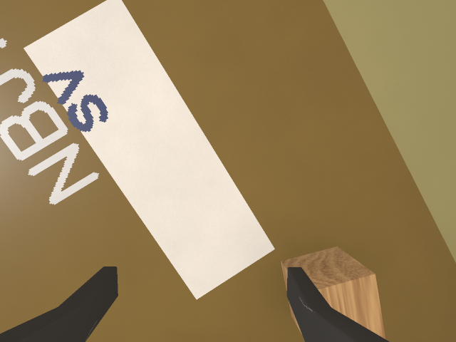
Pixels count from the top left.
What is the remaining forward travel for the fingers to reach pixel (454, 281)?
4.7 cm along the approach axis.
What is the remaining forward travel for the fingers to reach pixel (312, 112)?
3.8 cm along the approach axis.
What is the remaining forward travel for the fingers to reach pixel (65, 202)?
2.3 cm along the approach axis.
how much do we shift the wrist sideways to center the fingers on pixel (454, 281)
That's 15.1 cm to the right.
